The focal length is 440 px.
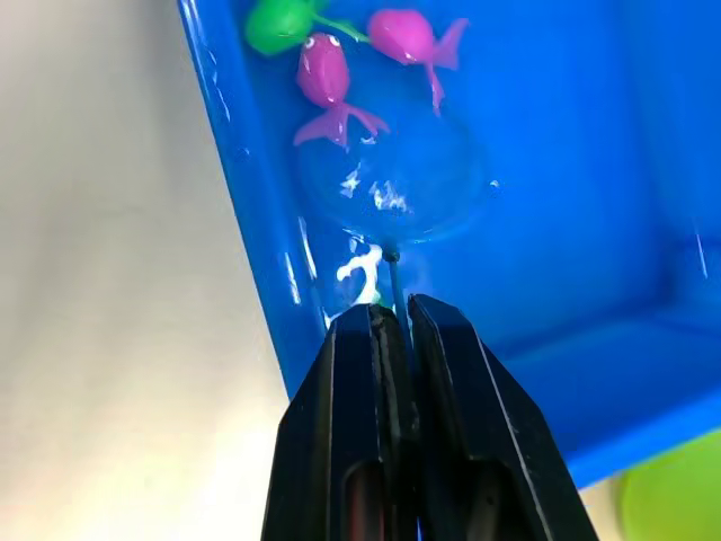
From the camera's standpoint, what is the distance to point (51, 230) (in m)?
0.162

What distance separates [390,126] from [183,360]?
0.396 feet

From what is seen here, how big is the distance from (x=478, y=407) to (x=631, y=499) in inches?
8.06

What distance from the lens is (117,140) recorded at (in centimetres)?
16.4

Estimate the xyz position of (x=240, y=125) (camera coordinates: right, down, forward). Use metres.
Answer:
(-0.030, -0.036, 0.110)

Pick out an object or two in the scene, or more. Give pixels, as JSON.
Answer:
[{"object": "net", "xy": [394, 187]}]

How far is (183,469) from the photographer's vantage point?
0.582 feet

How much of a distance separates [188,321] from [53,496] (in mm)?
84

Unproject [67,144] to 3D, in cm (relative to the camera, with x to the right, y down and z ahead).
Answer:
(-10.8, -4.6, 16.1)

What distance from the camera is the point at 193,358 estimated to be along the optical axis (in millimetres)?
175

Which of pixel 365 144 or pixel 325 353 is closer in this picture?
pixel 325 353

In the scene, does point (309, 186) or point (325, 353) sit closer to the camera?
point (325, 353)

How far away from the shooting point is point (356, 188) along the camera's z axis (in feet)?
0.516

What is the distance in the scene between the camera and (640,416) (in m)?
0.127

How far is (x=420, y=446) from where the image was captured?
0.208 feet

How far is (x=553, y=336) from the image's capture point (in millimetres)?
183

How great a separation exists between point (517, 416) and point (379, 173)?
0.374 ft
